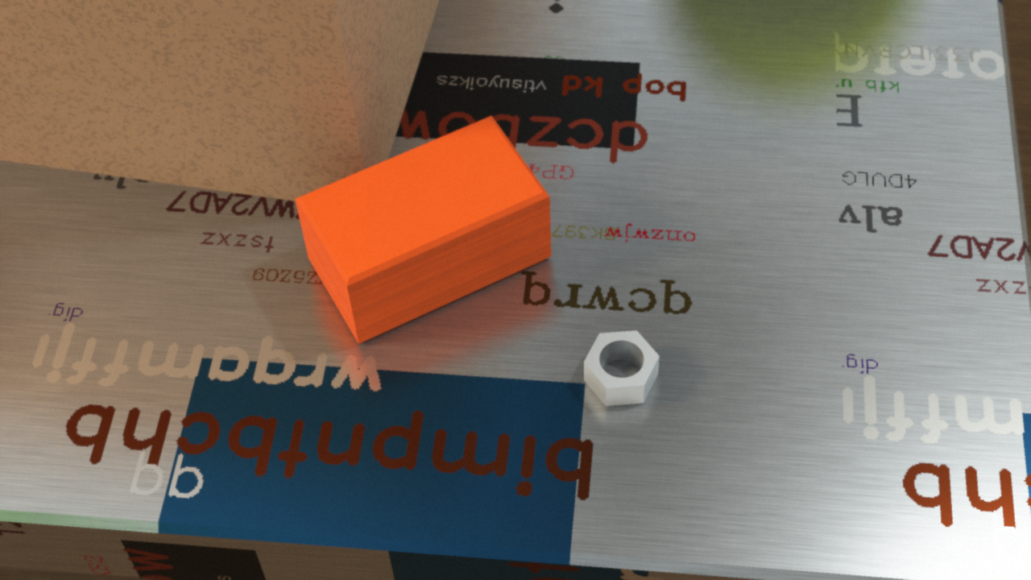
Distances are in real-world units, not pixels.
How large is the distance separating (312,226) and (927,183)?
0.542ft

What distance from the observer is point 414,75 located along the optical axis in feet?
1.50

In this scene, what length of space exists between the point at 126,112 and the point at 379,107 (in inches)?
2.59

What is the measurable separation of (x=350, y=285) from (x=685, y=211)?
97 millimetres

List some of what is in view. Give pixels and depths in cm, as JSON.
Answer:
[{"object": "block", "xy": [425, 227], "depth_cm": 39.0}]

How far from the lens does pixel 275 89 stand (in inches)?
15.55

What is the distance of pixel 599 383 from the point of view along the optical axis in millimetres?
385

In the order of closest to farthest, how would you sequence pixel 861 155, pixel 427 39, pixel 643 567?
pixel 643 567
pixel 861 155
pixel 427 39

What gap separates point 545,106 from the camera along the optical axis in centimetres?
44.8

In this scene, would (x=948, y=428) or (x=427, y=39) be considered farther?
(x=427, y=39)

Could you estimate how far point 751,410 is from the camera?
388mm

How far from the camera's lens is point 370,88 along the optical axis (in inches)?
16.11

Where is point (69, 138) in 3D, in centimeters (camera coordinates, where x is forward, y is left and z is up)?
(42.9, 12.0, 4.1)

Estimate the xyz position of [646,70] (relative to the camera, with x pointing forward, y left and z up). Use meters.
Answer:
(0.455, -0.037, 0.063)

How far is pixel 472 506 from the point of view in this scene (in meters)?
0.38

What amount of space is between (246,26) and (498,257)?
0.279 ft

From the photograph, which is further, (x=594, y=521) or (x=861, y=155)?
(x=861, y=155)

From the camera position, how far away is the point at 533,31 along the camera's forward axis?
46.6cm
